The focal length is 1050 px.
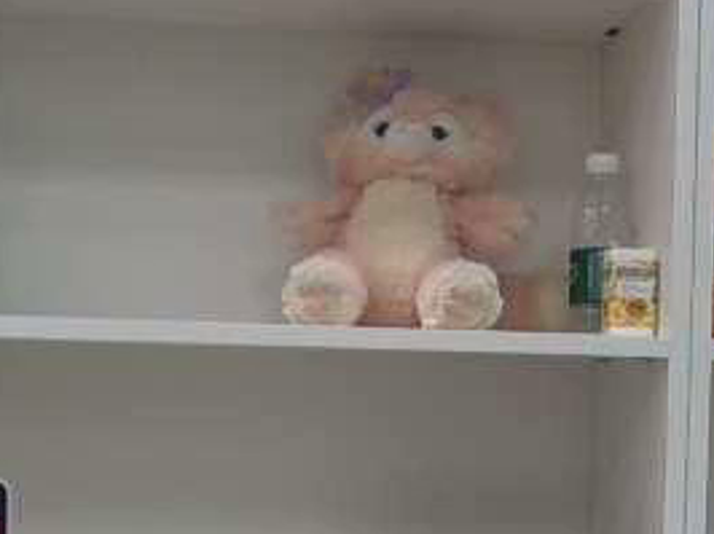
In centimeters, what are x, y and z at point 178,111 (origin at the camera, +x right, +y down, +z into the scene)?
(-18.7, -16.1, 114.0)

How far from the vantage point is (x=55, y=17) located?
1135 mm

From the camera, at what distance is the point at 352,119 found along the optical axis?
1.08 m

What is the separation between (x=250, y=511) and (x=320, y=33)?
0.52m

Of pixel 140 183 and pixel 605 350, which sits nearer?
pixel 605 350

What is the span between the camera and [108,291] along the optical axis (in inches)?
44.07

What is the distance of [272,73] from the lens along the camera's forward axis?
1.15m

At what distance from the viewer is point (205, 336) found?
2.824 feet

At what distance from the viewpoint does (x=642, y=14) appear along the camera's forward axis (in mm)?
1036

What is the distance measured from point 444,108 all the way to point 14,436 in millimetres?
557

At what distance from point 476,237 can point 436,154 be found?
9.1cm

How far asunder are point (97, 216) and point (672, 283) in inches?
23.28

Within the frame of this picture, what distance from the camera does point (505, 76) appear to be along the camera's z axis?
3.811ft

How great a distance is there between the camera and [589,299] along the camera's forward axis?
1.00 m

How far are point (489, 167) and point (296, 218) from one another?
20.0 cm

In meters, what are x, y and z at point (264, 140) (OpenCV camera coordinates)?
(-0.097, -0.131, 1.142)

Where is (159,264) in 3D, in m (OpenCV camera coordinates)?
(-0.207, 0.000, 1.125)

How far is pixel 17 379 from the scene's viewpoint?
110.5 cm

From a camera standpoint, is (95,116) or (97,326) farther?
(95,116)

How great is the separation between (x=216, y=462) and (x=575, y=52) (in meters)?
0.59

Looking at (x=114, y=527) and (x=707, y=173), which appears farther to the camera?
(x=114, y=527)
